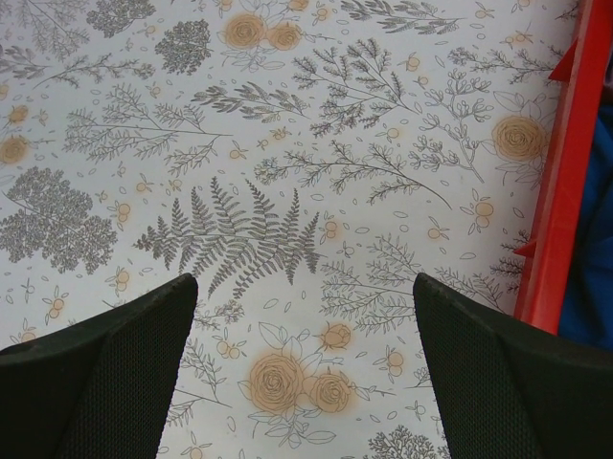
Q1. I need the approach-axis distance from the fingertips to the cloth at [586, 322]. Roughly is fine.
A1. roughly 2 cm

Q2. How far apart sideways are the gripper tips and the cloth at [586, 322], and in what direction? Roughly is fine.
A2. right: 17 cm

